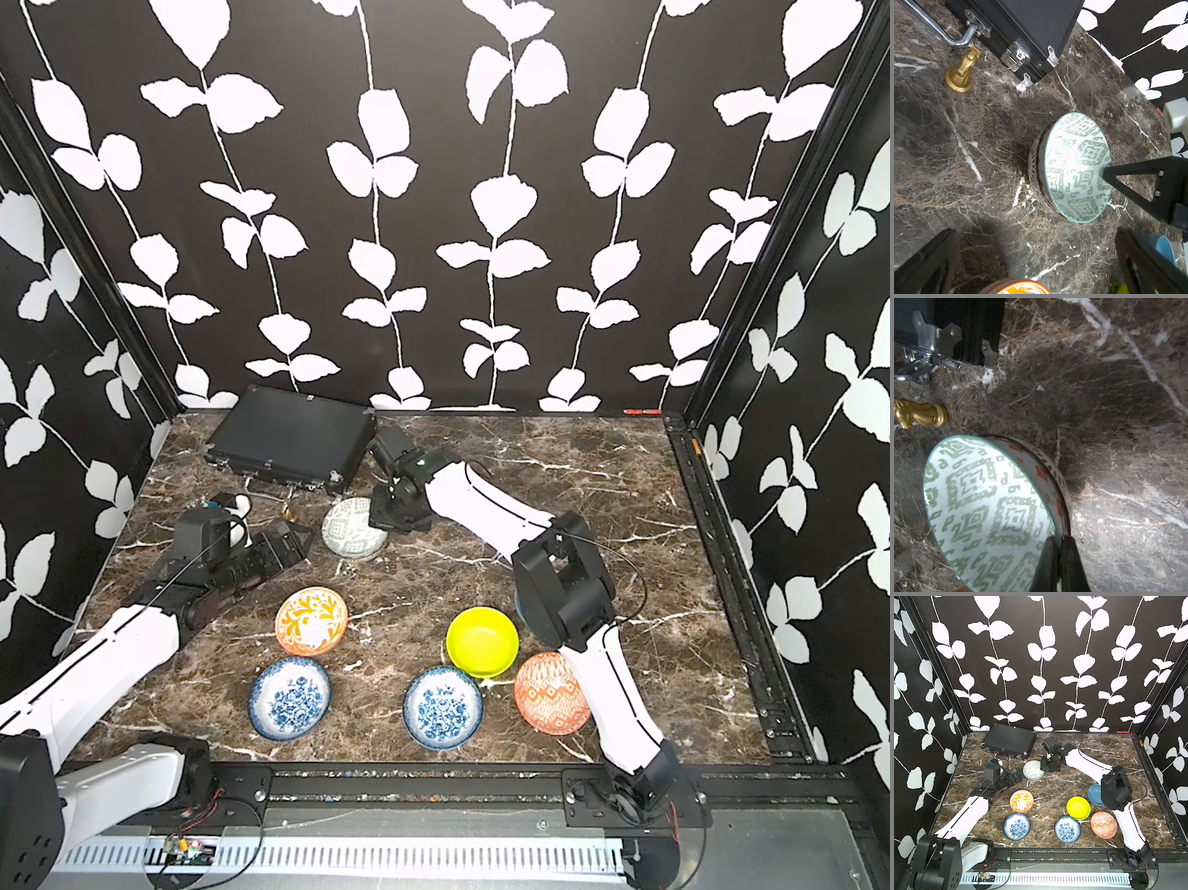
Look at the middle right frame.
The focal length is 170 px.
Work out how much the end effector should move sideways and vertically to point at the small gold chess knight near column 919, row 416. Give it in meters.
That's 0.160 m to the left and 0.035 m up.
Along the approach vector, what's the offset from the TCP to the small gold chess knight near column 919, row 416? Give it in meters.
0.121 m along the approach axis.
